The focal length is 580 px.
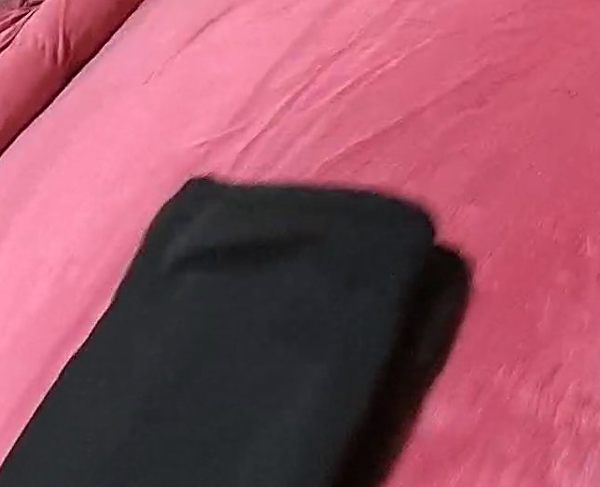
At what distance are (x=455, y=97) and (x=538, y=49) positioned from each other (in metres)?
0.050

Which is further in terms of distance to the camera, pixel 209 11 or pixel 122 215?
pixel 209 11

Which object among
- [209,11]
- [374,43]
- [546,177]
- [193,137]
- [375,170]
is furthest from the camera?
[209,11]

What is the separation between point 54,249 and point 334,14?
0.288 metres

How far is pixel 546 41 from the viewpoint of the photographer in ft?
0.824

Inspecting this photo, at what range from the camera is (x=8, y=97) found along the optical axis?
1096 mm

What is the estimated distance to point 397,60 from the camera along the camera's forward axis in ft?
1.016

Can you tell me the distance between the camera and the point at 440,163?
0.770ft

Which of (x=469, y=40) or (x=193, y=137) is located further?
(x=193, y=137)

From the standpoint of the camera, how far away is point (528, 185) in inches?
7.95

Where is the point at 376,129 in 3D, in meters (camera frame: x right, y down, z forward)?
(0.037, -0.057, 0.275)

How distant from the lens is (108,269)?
0.356 metres

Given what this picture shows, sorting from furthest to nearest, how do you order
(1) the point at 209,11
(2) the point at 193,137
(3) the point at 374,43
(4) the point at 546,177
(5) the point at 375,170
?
1. (1) the point at 209,11
2. (2) the point at 193,137
3. (3) the point at 374,43
4. (5) the point at 375,170
5. (4) the point at 546,177

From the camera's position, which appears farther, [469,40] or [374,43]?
[374,43]

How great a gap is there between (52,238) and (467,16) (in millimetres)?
371

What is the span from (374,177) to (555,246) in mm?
94

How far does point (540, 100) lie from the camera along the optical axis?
0.227 meters

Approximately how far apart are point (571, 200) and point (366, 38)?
20.5 cm

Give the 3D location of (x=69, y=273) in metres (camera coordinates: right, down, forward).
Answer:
(-0.166, 0.017, 0.394)

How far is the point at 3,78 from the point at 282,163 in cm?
106.1

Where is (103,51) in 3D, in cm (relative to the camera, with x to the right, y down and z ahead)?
(-38.1, -40.4, 107.0)

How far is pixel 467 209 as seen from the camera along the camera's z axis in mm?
209

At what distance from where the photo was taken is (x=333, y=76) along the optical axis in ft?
1.113
